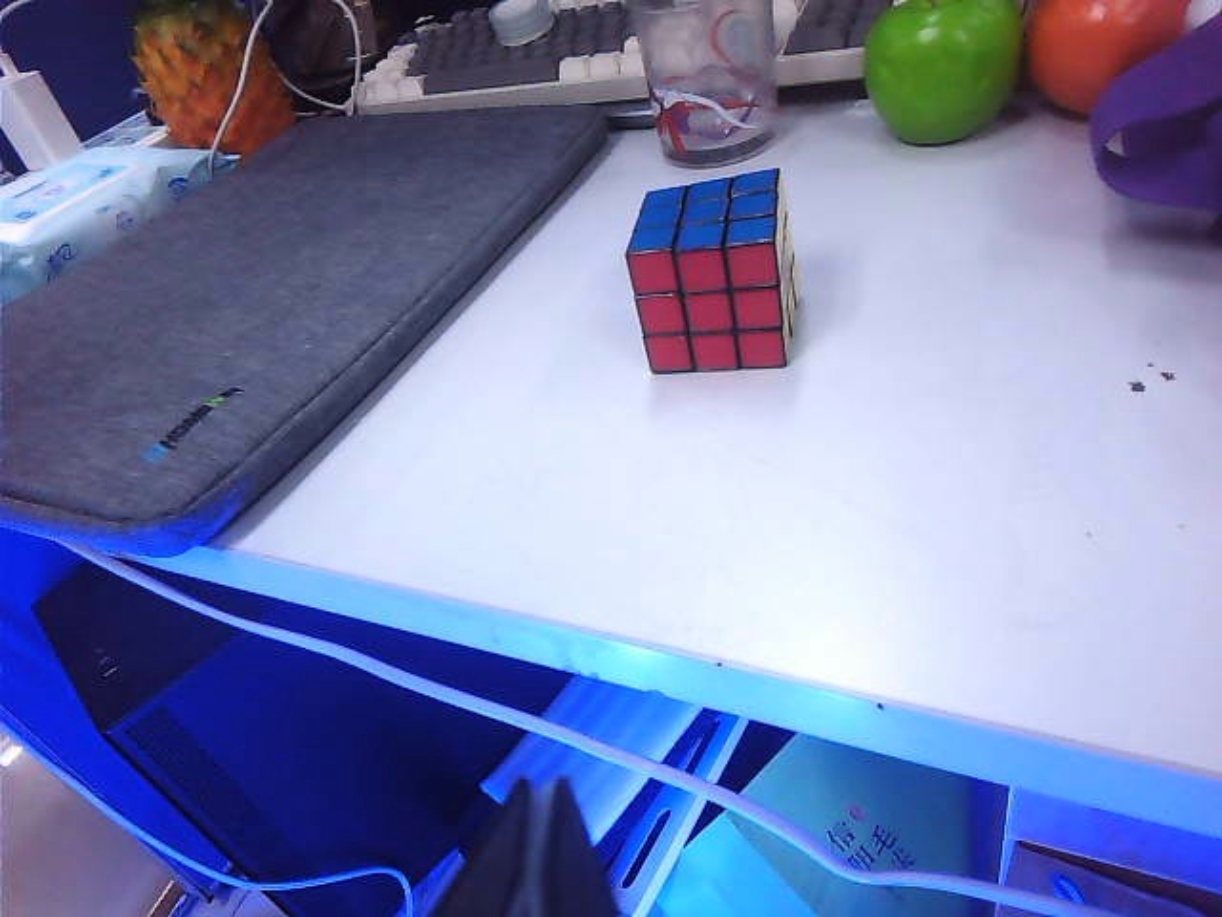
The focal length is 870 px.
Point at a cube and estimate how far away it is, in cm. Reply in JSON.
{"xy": [711, 249], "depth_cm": 32.2}
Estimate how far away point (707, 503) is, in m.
0.30
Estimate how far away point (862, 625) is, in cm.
24.7
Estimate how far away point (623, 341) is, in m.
0.39
